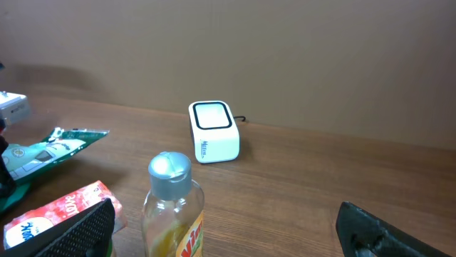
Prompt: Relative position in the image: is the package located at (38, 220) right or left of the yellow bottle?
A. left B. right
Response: A

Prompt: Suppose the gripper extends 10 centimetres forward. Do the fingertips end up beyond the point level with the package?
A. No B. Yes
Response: B

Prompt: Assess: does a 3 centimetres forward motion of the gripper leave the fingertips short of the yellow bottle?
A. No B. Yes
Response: B

